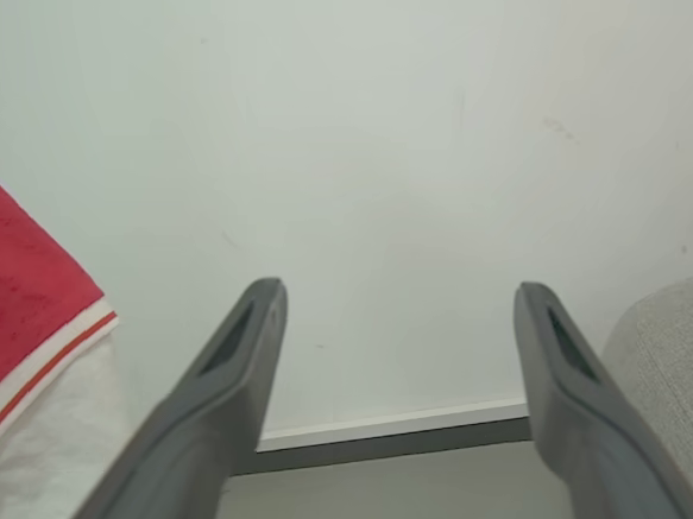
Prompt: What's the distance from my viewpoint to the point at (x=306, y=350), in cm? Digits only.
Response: 80.9

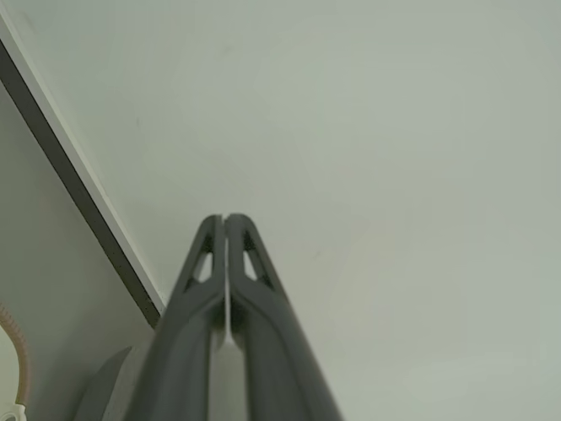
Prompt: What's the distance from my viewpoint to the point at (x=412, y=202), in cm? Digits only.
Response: 76.3

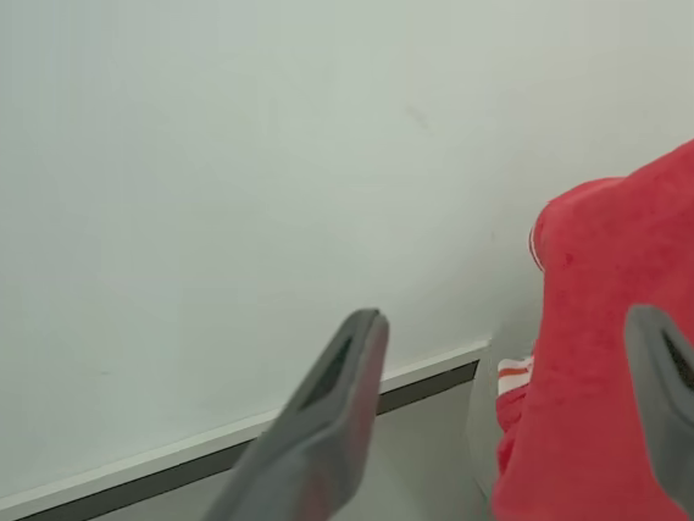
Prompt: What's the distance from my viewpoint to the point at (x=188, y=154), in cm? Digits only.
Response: 60.3

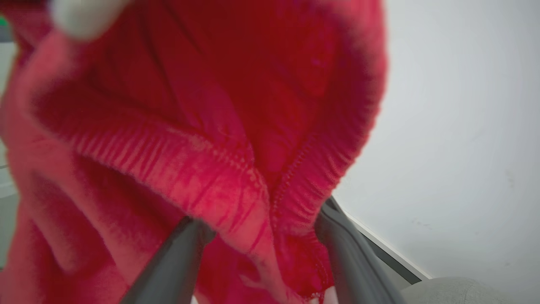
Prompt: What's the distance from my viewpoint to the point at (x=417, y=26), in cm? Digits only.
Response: 44.4

